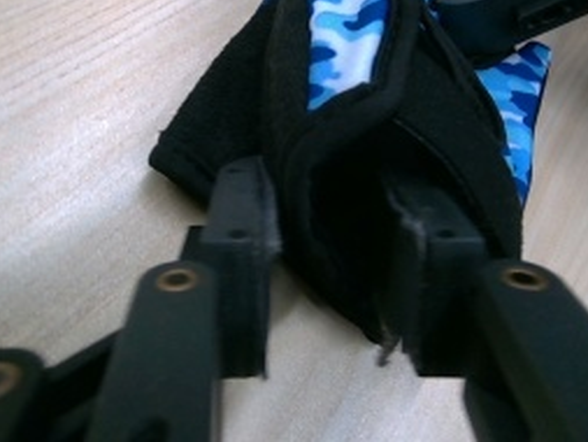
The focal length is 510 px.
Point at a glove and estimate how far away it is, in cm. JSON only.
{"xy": [338, 87], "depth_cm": 8.4}
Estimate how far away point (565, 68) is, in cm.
19.5
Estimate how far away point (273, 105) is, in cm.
9.0
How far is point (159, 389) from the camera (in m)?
0.05
